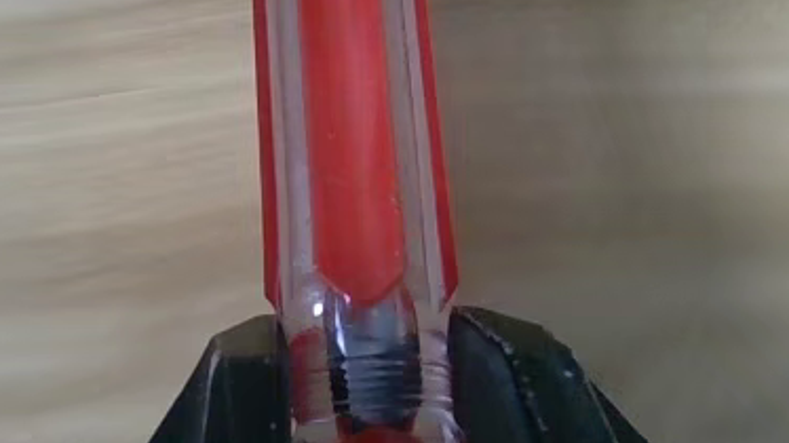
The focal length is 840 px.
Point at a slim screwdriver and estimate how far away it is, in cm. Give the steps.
Location: (349, 140)
Edges: (267, 291), (456, 283)
Apparent span = √((456 − 267)² + (291 − 283)²) = 189 px
True span ≈ 2.3 cm
Depth = focal length × true span / apparent span = 840 × 2.3 / 189 = 10.2 cm
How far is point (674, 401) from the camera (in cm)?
11.5
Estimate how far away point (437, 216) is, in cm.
9.8
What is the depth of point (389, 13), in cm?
10.3
